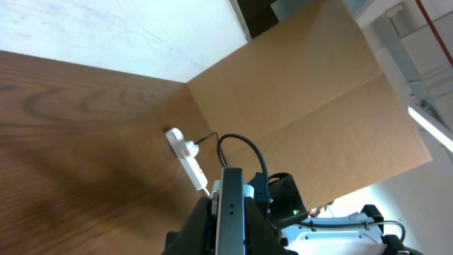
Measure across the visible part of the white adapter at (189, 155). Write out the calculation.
Physical size ≈ 20.6 cm
Opposite edges: (173, 128), (206, 184)
Apparent size = √((206 - 173)² + (184 - 128)²) = 65 px
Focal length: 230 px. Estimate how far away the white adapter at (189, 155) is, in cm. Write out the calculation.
Depth = focal length · physical size / apparent size = 230 · 20.6 / 65 = 72.9 cm
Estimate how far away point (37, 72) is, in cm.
40.9
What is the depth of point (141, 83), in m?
0.738
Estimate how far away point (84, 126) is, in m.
0.446
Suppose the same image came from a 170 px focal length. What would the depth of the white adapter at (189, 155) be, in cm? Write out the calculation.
Depth = focal length · physical size / apparent size = 170 · 20.6 / 65 = 53.9 cm
